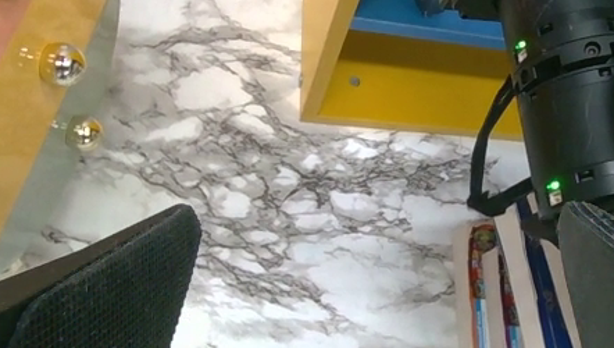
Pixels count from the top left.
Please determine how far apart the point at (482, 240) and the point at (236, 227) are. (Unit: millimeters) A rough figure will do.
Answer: Approx. 184 millimeters
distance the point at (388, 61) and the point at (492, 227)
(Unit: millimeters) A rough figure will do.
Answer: Approx. 171 millimeters
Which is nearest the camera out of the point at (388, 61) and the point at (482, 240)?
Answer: The point at (482, 240)
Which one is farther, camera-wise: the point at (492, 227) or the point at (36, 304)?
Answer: The point at (492, 227)
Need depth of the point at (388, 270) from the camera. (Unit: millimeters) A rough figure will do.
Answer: Approx. 459 millimeters
